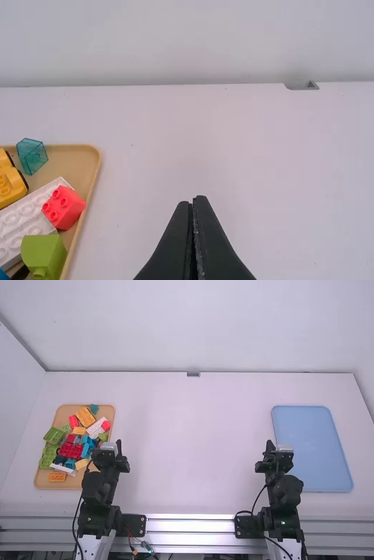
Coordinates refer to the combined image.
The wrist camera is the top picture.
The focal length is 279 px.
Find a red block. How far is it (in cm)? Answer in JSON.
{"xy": [64, 206], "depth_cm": 28.5}
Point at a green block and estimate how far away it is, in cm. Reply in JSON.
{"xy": [44, 256], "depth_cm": 23.3}
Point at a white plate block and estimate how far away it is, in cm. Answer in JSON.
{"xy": [10, 233], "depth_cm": 26.8}
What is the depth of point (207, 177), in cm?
35.8
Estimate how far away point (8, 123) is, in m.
0.453
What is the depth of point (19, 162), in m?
0.372
